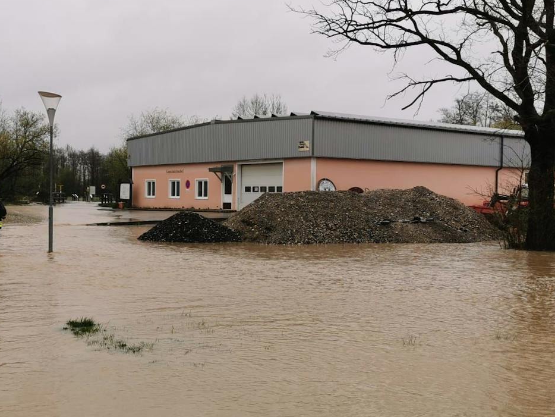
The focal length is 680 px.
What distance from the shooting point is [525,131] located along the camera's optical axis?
22393mm

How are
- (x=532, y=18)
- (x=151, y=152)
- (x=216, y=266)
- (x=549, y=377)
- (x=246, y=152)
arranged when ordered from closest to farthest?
(x=549, y=377) < (x=216, y=266) < (x=532, y=18) < (x=246, y=152) < (x=151, y=152)

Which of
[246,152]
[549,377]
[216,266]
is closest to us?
[549,377]

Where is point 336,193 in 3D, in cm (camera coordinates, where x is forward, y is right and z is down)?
(2760, 230, -61)

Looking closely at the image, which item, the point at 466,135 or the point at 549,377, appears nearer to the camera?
the point at 549,377

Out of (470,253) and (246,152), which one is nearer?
(470,253)

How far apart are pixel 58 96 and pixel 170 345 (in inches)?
461

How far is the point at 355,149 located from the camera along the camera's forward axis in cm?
4150

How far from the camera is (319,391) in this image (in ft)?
18.5

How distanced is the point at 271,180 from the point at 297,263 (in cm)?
2703

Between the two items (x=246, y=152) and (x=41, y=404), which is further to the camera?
(x=246, y=152)

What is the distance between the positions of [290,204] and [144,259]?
33.3 feet

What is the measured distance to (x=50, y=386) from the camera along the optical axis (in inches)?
214

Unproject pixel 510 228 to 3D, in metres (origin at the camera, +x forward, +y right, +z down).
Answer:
(22.38, 7.31, 0.62)

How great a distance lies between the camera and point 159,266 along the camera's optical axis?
48.3 feet

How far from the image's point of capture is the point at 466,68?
72.8 feet

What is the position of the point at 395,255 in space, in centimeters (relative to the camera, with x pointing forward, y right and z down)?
(1910, 320, 129)

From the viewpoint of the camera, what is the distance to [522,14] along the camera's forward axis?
21190 millimetres

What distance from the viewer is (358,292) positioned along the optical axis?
11510 millimetres

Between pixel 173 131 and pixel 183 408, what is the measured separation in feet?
153

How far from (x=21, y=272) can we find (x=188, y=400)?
880cm

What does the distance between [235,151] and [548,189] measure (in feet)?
85.1

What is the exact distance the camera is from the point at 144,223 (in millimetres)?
32440
